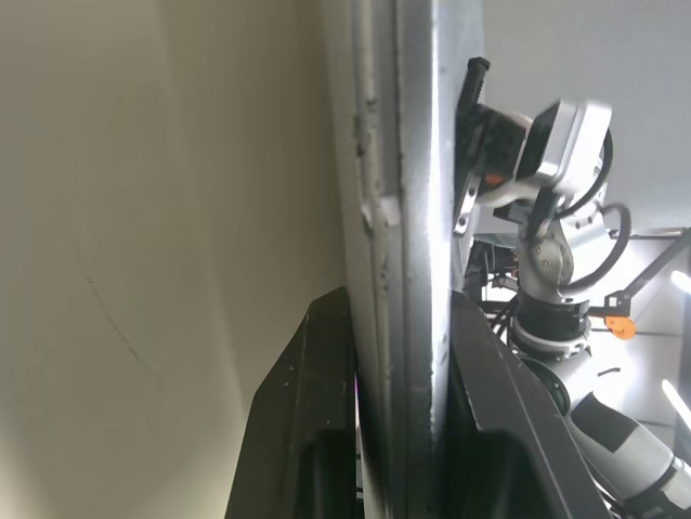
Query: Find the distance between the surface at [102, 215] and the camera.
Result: 0.096m.
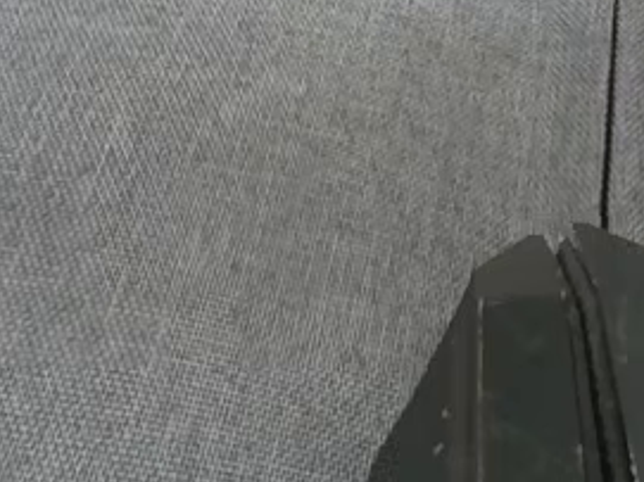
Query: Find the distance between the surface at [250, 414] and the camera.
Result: 0.095m.
